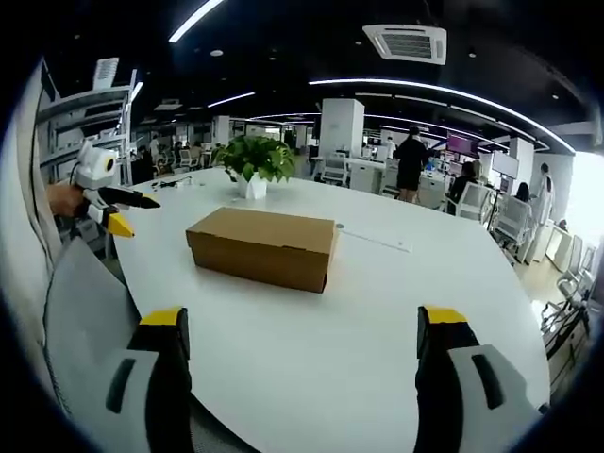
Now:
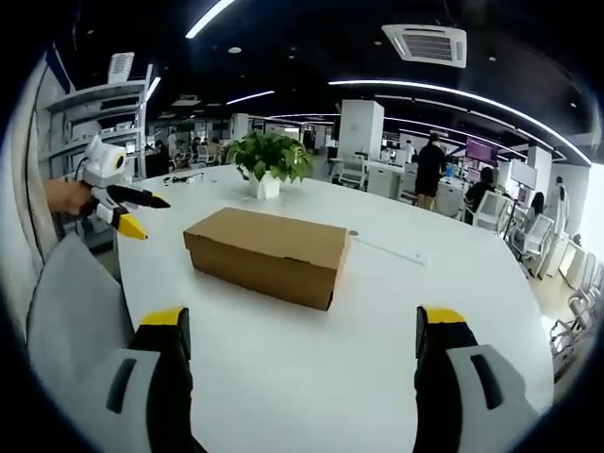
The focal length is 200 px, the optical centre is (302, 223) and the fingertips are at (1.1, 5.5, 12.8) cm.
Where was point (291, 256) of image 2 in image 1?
[288, 245]
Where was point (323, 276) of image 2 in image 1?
[317, 262]
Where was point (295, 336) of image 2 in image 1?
[295, 317]
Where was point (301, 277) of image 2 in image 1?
[296, 264]
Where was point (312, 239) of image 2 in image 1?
[305, 230]
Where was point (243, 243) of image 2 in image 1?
[242, 236]
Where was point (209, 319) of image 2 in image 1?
[212, 310]
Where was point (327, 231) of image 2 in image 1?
[318, 223]
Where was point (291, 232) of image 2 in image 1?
[285, 226]
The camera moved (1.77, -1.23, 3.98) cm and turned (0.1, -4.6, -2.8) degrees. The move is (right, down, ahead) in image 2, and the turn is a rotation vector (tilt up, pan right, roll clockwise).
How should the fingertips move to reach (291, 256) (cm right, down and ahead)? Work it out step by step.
Same point in image 1: (288, 245)
Lens distortion: small
Without the rotation = (288, 245) rotated by (-0.1, 4.6, 2.8) degrees = (303, 245)
Shift in x = 303 - 291 = 12 px
Pixels from centre = 303 - 302 = 1 px
Depth = (focal length * move right - pixels from centre * move ahead) / shift = (200 * 1.77 - 1 * 3.98) / 12 = (354 - 3.98) / 12 = 350.02 / 12 = 29.2 cm
Right of the camera = (x - centre x) * depth / focal length = (291 - 302) * 29.2 / 200 = -1.6 cm
Down from the camera = (y - centre y) * depth / focal length = (256 - 223) * 29.2 / 200 = 4.8 cm
Offset = (right, down, depth) - fingertips = (-1.6, 4.8, 29.2) - (1.1, 5.5, 12.8) = (-2.7, -0.7, 16.4) cm
Between the fingers? no
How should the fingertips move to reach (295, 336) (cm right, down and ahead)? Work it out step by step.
Same point in image 1: (295, 317)
Lens distortion: too large to triangulate
Estimated depth: about 25.7 cm
Right of the camera: about -1.0 cm
Down from the camera: about 16.5 cm
Offset = (right, down, depth) - fingertips = (-1.0, 16.5, 25.7) - (1.1, 5.5, 12.8) = (-2.1, 11.0, 12.9) cm
Between the fingers? no
